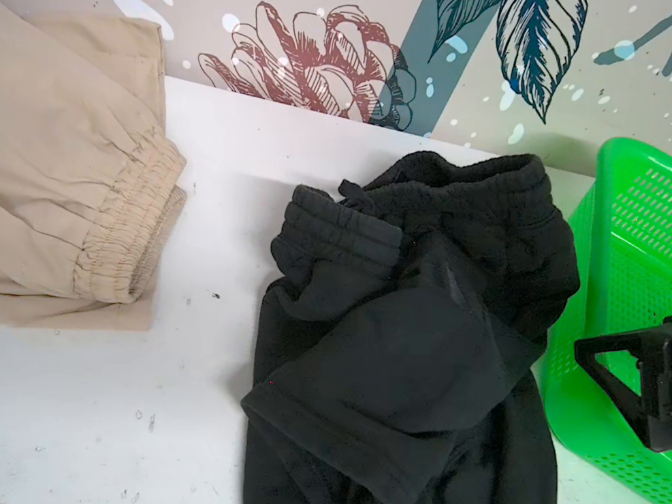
Q1. Which one is less deep in the scene, pixel x=159, y=470 or pixel x=376, y=162? Tell me briefly.
A1. Closer: pixel x=159, y=470

Q2. In this picture, how far from the camera is pixel x=641, y=427, in inches? Tell me briefly.
A2. I'd say 11.2 inches.

Q3. Could you figure out which of pixel x=629, y=489 and pixel x=493, y=446 is farther away? Tell me briefly.
A3. Pixel x=629, y=489 is further.

Q4. What's the camera depth reading for pixel x=508, y=347, in inches? Tell me briefly.
A4. Around 15.2 inches.

Q5. How far from the camera would you say pixel x=130, y=334 is, in inches? Tell me briefly.
A5. The depth is 13.1 inches.

